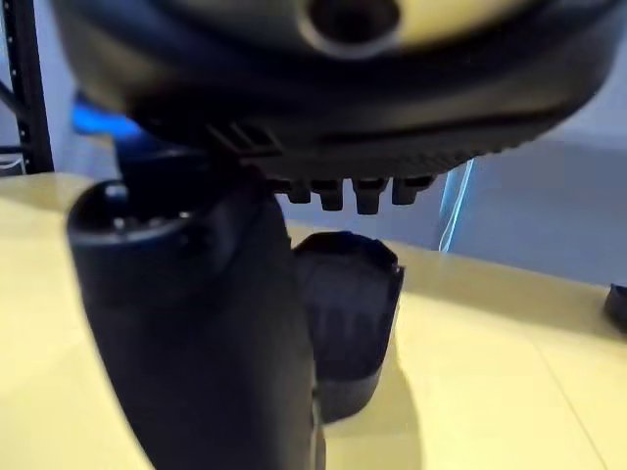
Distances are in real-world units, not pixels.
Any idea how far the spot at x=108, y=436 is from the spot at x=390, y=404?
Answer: around 16.7 centimetres
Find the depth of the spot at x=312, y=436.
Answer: around 8.5 centimetres
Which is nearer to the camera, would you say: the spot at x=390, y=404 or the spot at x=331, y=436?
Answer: the spot at x=331, y=436
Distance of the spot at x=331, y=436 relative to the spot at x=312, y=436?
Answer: around 11.0 centimetres
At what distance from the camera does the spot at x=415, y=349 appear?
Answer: around 25.5 centimetres
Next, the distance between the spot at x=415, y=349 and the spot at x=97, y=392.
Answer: around 22.9 centimetres
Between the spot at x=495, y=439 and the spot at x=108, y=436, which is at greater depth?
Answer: the spot at x=495, y=439
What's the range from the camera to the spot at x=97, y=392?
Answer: around 17.2 centimetres
